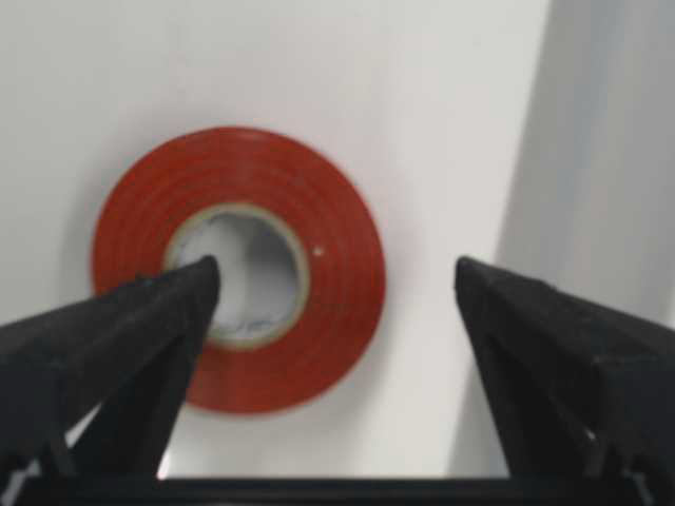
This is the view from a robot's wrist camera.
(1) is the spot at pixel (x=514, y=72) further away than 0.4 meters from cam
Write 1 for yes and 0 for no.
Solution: 0
